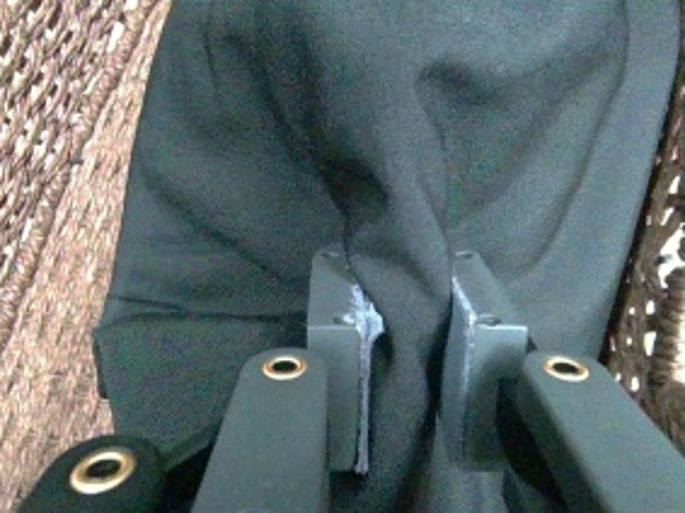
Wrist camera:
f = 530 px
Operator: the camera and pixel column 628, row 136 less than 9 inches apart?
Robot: Yes.
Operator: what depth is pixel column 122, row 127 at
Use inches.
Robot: It's 9.9 inches away.
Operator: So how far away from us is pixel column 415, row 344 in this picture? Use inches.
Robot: That's 3.2 inches.
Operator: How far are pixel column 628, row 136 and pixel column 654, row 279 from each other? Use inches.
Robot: I'd say 2.0 inches.
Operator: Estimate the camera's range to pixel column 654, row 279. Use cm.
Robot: Somewhere near 17.3 centimetres.
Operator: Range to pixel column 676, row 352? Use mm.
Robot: Approximately 156 millimetres.
